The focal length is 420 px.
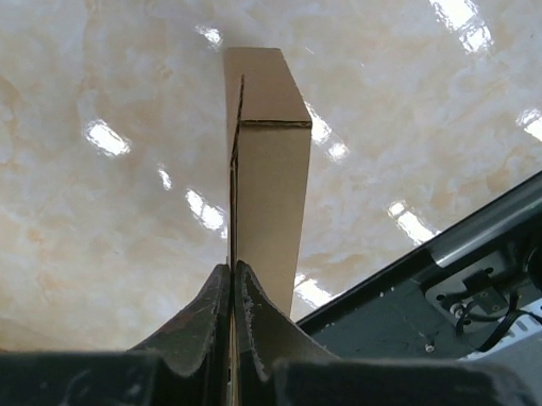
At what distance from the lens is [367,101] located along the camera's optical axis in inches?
9.98

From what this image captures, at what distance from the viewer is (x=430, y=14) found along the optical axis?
228mm

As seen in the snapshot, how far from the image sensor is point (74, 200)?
286 mm

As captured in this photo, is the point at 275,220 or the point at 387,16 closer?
the point at 275,220

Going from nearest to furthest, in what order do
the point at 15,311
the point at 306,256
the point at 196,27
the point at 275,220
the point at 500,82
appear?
the point at 275,220, the point at 196,27, the point at 500,82, the point at 306,256, the point at 15,311

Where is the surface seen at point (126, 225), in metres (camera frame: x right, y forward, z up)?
(-0.106, 0.298, -0.017)

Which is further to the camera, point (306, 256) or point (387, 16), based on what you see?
point (306, 256)

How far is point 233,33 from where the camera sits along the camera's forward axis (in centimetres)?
23.0

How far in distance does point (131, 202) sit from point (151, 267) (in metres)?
0.061

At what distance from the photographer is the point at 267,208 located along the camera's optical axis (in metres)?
0.156

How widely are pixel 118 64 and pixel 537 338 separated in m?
0.399

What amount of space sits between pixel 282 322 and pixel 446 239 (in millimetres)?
258

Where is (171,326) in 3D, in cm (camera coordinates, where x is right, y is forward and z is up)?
(-2.1, 8.7, -2.7)

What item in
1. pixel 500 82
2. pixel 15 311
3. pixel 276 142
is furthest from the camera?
pixel 15 311

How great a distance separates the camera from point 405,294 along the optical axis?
13.44 inches

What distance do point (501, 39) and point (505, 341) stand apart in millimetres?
263

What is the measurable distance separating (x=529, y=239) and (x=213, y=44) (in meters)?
0.251

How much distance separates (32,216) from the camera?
292 millimetres

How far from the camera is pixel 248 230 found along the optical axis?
0.160 meters

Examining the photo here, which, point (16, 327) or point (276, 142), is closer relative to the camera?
point (276, 142)

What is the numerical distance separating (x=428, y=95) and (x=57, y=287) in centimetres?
31.1

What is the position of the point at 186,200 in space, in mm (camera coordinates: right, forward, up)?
(-59, 288, 2)

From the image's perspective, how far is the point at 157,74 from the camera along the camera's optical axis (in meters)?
0.240
